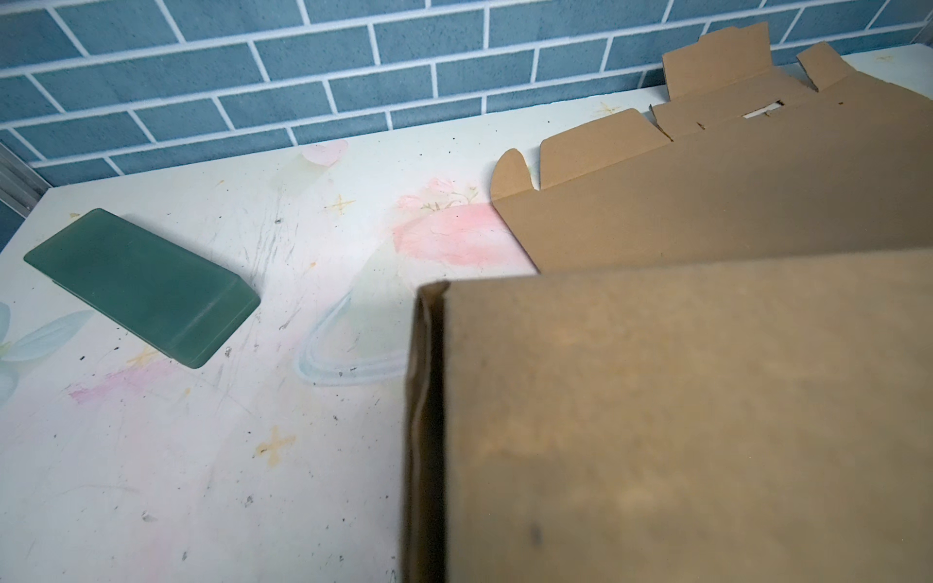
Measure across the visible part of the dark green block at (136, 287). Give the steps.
True size ≈ 7.1 cm
Edge pixels: (115, 321), (167, 241)
Size in the image = √((167 − 115)² + (321 − 241)²) = 95 px
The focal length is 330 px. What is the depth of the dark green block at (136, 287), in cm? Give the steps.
Depth = focal length × true size ÷ size in the image = 330 × 7.1 ÷ 95 = 24.7 cm
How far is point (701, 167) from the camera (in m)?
0.324
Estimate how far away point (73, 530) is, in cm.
19.0
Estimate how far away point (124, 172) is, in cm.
41.2
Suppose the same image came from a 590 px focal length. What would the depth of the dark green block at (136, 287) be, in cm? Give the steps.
Depth = focal length × true size ÷ size in the image = 590 × 7.1 ÷ 95 = 44.1 cm
